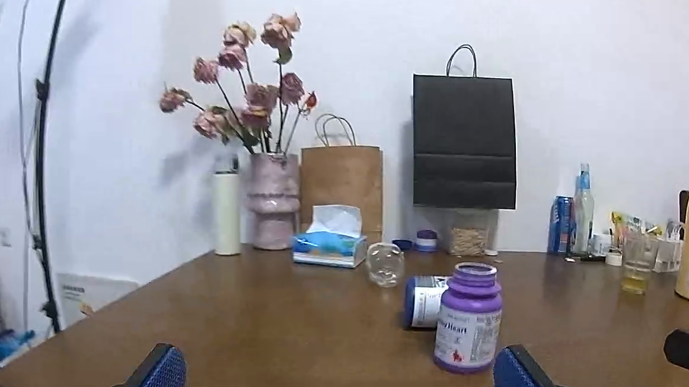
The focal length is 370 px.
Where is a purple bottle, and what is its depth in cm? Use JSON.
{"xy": [469, 317], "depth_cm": 31.4}
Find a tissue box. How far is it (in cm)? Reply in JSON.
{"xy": [329, 249], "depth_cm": 73.0}
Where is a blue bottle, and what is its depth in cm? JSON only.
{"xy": [424, 301], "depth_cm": 39.6}
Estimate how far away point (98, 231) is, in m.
1.047
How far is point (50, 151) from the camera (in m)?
1.011
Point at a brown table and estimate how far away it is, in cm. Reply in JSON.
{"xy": [281, 373], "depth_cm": 33.0}
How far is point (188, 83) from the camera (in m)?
0.945
